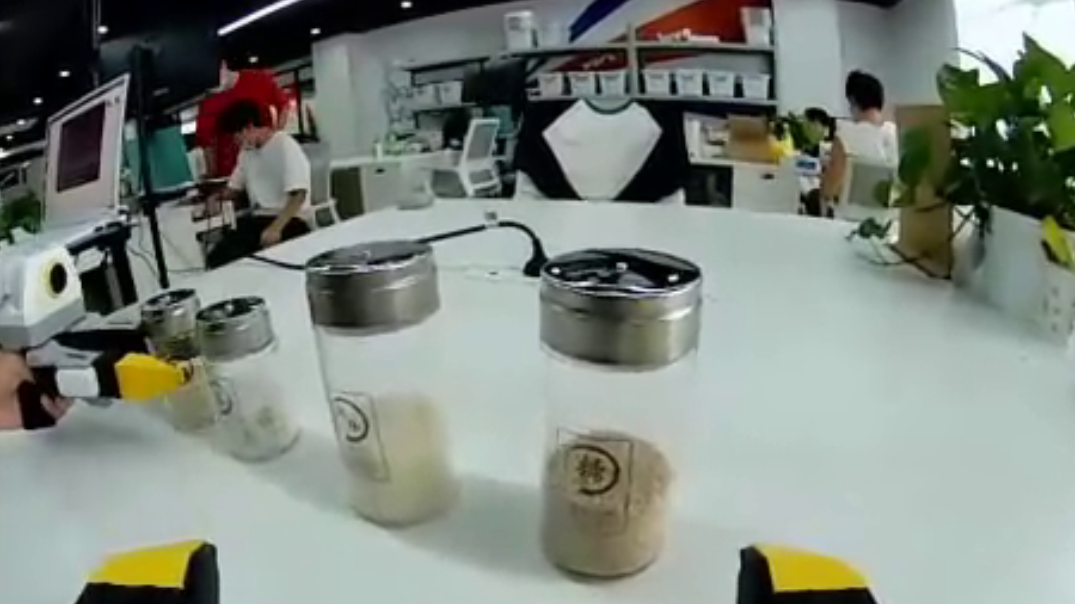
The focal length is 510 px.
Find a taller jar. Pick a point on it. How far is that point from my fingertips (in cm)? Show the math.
Where the fingertips would meet: pixel (519, 532), depth ≈ 12.8 cm
Taller jar: pixel (373, 292), depth ≈ 18.1 cm
Forward = object depth − fingertip depth = 18.1 − 12.8 = 5.3 cm
Right of the fingertips ≈ -4.9 cm
Down from the fingertips ≈ -6.8 cm
Straight-line distance = √(forward² + right² + down²) = √(5.3² + (-4.9)² + (-6.8)²) = 9.9 cm
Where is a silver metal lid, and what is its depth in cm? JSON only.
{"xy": [617, 304], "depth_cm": 13.7}
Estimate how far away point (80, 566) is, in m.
0.175
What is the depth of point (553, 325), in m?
0.152
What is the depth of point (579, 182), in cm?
125.2
